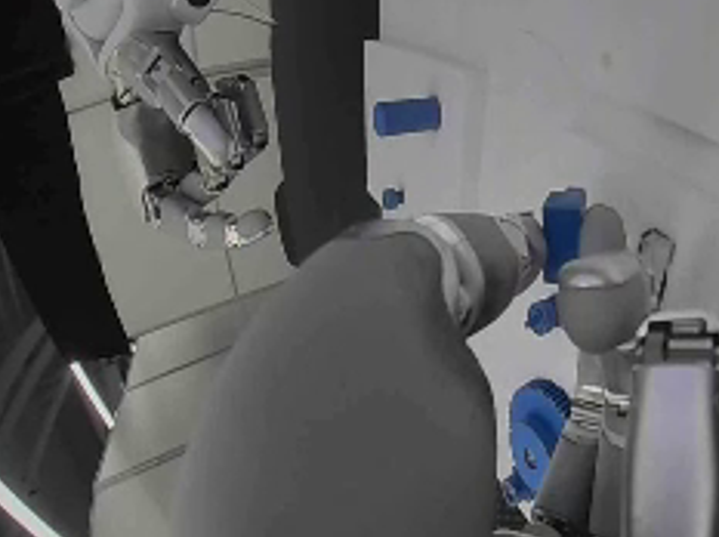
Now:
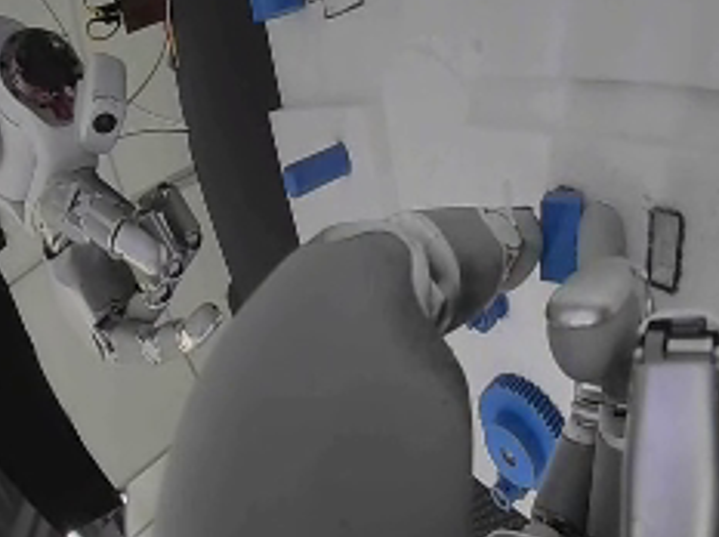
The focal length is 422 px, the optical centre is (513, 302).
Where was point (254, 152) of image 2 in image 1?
[340, 74]
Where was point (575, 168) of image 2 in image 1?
[678, 220]
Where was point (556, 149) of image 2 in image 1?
[663, 195]
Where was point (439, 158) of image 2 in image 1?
[536, 153]
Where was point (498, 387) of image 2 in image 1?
[529, 389]
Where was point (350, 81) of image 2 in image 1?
[459, 42]
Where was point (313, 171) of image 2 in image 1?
[401, 116]
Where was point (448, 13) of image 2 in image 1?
[582, 17]
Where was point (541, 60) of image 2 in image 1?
[669, 102]
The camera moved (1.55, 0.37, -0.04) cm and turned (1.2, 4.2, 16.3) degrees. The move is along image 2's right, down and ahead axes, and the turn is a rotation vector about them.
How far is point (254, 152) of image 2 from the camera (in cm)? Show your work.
Match in image 1: (340, 74)
Lens distortion: too large to triangulate
Depth by eye ≈ 39.6 cm
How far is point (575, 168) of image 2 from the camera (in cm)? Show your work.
Match in image 1: (678, 220)
Lens distortion: too large to triangulate
Depth by eye ≈ 13.7 cm
